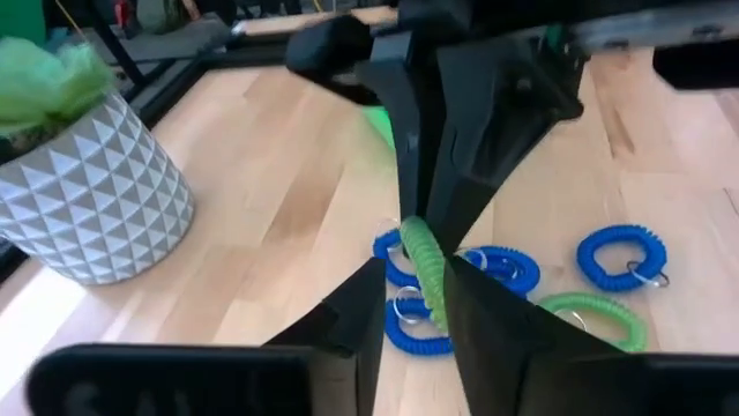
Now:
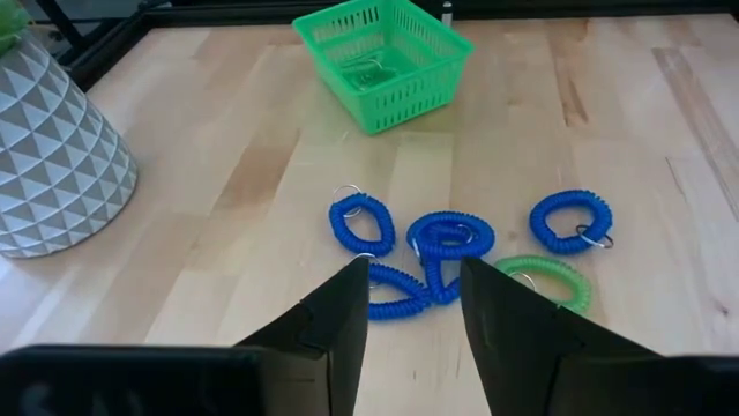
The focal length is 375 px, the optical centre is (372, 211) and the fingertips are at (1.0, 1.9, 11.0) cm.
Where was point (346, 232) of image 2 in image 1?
[390, 266]
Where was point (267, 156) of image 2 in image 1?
[313, 189]
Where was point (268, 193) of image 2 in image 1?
[314, 226]
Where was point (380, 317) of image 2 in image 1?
[425, 352]
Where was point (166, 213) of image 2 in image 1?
[220, 244]
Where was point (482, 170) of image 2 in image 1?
[525, 204]
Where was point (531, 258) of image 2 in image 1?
[580, 295]
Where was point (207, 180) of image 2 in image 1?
[256, 213]
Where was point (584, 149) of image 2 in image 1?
[633, 181]
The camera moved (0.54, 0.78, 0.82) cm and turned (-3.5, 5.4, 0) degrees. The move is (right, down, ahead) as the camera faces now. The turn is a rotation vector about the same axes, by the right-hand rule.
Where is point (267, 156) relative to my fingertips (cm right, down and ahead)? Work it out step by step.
Match in image 1: (313, 189)
Lens distortion: small
With the camera's turn undone = (313, 189) rotated by (3.5, -5.4, 0) degrees = (276, 165)
Shift in x = 276 − 267 = 9 px, too small to triangulate
Depth by eye ≈ 33.4 cm
Right of the camera = (x − centre x) × depth / focal length = (267 − 372) × 33.4 / 375 = -9.4 cm
Down from the camera = (y − centre y) × depth / focal length = (156 − 211) × 33.4 / 375 = -4.9 cm
From the fingertips = (right, down, depth) − fingertips = (-9.4, -4.9, 33.4) − (1.0, 1.9, 11.0) = (-10.4, -6.8, 22.4) cm
Between the fingers? no
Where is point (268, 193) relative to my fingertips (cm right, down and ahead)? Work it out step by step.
Match in image 1: (314, 226)
Lens distortion: small
With the camera's turn undone = (314, 226) rotated by (3.5, -5.4, 0) degrees = (277, 203)
Shift in y = 203 − 193 = 10 px
Pixels from centre = 203 − 211 = -8 px
Depth = (focal length × move down − pixels from centre × move ahead) / shift = (375 × 0.78 − (-8) × 0.82) / 10 = (292.5 − (-6.56)) / 10 = 299.06 / 10 = 29.9 cm
Right of the camera = (x − centre x) × depth / focal length = (268 − 372) × 29.9 / 375 = -8.3 cm
Down from the camera = (y − centre y) × depth / focal length = (193 − 211) × 29.9 / 375 = -1.4 cm
From the fingertips = (right, down, depth) − fingertips = (-8.3, -1.4, 29.9) − (1.0, 1.9, 11.0) = (-9.3, -3.3, 18.9) cm
Between the fingers? no
